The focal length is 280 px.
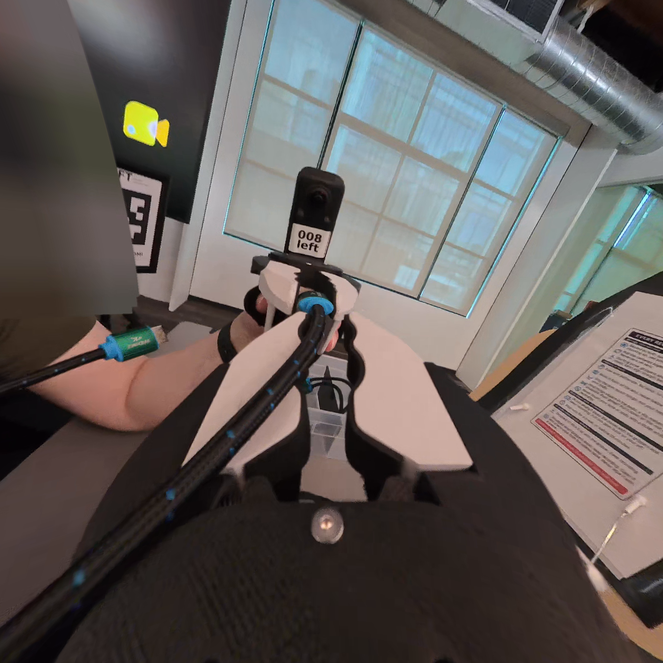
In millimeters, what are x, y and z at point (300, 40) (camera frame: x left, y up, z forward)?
(258, 2459, 2351)

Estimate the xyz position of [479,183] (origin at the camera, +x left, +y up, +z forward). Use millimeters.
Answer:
(-1577, 1574, 2965)

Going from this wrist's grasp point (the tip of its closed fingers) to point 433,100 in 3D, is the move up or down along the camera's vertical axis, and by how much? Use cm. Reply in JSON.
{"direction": "up", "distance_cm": 217.8}

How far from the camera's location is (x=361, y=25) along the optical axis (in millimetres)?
2356

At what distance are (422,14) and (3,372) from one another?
11.192ft

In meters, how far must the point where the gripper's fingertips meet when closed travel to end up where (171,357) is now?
0.35

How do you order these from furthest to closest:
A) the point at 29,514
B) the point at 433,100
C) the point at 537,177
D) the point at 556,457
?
the point at 537,177 > the point at 433,100 > the point at 556,457 > the point at 29,514

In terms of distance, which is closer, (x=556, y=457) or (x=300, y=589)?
(x=300, y=589)

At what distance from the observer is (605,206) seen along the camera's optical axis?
2775 mm

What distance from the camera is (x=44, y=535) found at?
0.27 m

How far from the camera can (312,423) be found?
440 mm

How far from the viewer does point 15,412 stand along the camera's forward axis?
1.576 ft

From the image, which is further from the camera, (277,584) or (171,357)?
(171,357)

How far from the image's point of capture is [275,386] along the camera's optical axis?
0.08m

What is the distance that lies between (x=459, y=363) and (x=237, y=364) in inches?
155.10

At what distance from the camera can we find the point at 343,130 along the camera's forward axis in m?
2.62

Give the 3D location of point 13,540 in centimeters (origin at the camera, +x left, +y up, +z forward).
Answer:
(29.4, -19.3, 25.7)

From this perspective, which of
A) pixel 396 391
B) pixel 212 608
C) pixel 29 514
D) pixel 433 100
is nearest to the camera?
pixel 212 608

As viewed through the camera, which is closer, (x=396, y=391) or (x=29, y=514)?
(x=396, y=391)

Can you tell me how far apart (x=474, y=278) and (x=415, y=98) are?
1938 millimetres

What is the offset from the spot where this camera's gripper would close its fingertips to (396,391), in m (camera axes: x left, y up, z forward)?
(-0.021, -0.025, -0.061)

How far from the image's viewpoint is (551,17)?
174.6cm

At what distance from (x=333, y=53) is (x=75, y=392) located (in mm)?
3245

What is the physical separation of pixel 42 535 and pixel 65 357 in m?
0.18

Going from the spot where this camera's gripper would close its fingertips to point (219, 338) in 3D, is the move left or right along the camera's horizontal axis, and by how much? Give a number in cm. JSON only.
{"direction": "left", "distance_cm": 14.0}

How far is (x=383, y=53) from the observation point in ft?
8.04

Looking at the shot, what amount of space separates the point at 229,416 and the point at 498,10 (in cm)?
277.6
